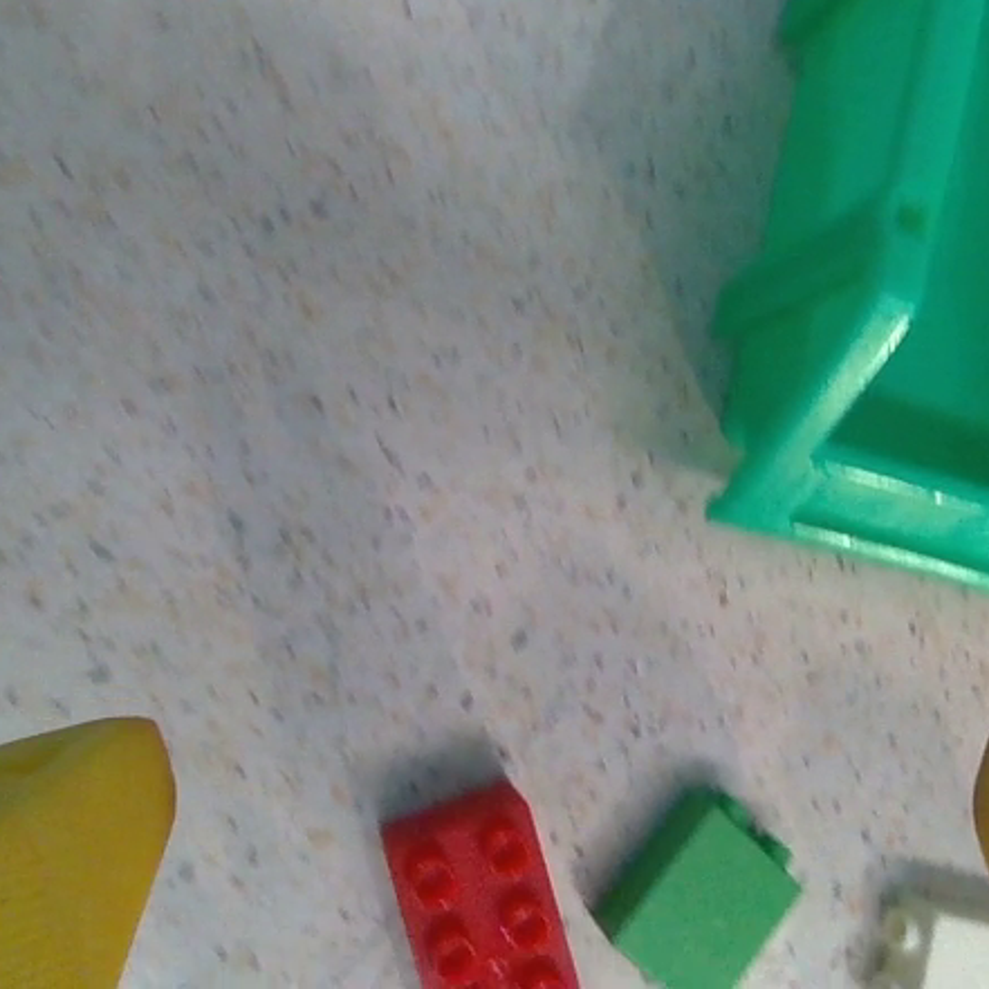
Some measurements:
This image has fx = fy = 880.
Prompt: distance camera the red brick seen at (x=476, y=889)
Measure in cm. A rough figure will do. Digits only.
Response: 18

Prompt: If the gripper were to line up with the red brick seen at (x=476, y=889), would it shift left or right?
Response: left

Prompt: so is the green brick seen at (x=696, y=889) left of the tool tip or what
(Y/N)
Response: N.

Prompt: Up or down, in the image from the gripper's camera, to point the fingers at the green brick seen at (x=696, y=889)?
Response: down

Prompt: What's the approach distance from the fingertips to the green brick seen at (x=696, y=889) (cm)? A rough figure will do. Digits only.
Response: 6

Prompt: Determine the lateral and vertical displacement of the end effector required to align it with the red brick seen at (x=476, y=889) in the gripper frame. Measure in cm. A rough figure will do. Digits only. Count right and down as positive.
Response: (-2, 9)

